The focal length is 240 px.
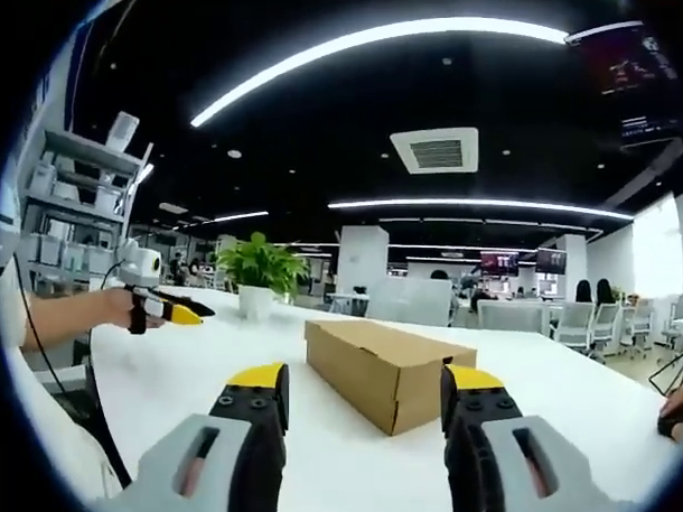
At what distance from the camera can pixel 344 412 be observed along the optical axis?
0.268 metres

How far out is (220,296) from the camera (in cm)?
140.0

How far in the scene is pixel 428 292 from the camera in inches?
47.10

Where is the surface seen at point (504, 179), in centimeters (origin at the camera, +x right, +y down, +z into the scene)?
(240.6, -116.1, 277.0)

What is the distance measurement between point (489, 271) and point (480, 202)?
1332 mm

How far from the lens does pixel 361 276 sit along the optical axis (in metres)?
5.058

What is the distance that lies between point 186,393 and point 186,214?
19.980ft

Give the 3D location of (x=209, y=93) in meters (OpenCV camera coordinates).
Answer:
(-1.466, -1.761, 1.807)

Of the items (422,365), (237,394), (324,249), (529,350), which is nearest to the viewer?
(237,394)

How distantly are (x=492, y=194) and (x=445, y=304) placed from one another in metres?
3.189

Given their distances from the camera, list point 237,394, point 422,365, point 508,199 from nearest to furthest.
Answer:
point 237,394 < point 422,365 < point 508,199

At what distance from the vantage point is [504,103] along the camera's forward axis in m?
1.517

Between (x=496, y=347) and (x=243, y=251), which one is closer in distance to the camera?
(x=496, y=347)

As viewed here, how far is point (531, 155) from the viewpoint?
2.057m

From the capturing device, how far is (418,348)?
296 mm

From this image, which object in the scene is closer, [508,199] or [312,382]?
[312,382]

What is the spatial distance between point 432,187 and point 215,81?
341.1cm

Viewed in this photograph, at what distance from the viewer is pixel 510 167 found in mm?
2455

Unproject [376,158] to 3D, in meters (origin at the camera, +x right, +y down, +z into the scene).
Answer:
(0.467, -1.332, 2.999)

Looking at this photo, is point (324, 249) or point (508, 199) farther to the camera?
point (324, 249)

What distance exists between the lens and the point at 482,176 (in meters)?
2.871

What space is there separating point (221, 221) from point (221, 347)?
224.28 inches

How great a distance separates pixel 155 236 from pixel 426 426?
268.94 inches
